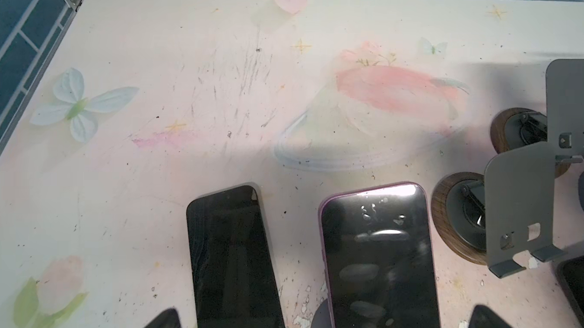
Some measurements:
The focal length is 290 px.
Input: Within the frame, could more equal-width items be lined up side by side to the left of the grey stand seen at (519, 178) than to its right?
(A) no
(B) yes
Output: (B)
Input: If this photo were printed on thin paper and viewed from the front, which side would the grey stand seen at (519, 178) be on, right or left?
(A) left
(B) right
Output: (B)
